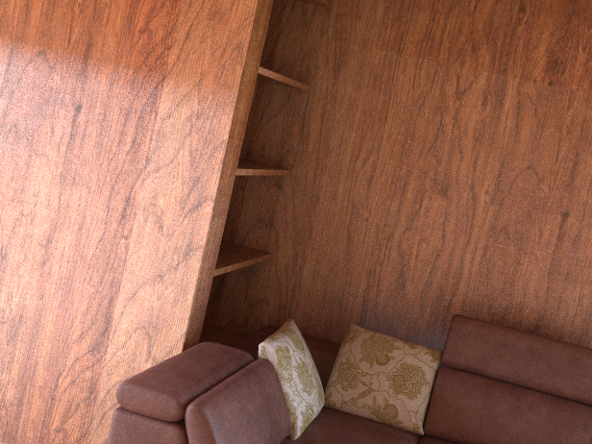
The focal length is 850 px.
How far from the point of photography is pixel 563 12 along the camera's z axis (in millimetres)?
3417

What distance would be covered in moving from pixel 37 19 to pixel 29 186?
0.60m

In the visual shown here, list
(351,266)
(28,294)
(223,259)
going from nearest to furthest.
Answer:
(28,294), (223,259), (351,266)

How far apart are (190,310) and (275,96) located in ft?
3.86

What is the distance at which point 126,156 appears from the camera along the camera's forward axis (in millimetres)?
3071

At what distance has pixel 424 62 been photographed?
3590 mm

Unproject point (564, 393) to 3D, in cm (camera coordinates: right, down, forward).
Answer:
(104, 67, 326)

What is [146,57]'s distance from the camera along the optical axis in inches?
119

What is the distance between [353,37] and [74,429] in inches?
75.5

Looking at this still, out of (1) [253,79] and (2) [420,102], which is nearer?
(1) [253,79]

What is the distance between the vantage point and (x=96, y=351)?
3142mm

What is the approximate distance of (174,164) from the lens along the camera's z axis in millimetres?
3023

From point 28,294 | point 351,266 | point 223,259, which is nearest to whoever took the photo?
point 28,294

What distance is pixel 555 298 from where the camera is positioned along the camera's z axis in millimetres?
3489

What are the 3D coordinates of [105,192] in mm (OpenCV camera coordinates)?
(-672, -106, 3102)

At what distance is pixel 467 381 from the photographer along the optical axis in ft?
10.9

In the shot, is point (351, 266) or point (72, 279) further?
point (351, 266)

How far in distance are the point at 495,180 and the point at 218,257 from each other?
1189 millimetres

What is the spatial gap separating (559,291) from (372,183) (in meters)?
0.92

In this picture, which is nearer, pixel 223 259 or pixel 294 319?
pixel 223 259

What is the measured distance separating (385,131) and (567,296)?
40.9 inches

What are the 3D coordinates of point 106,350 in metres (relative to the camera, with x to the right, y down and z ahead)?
(-0.67, 0.45, 3.13)

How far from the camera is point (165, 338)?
10.1 feet
